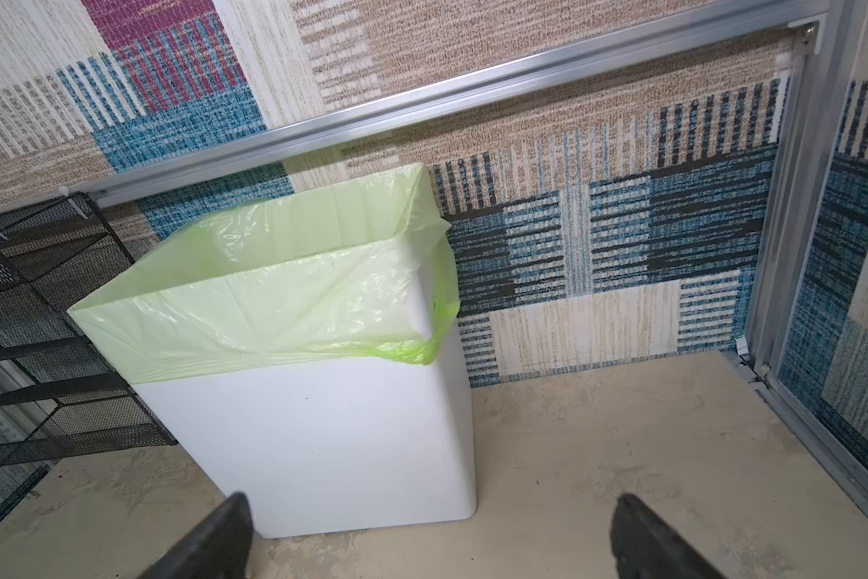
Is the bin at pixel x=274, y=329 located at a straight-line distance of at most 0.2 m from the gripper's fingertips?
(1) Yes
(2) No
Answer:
(2) No
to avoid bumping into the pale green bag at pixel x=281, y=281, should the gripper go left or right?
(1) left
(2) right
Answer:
(2) right
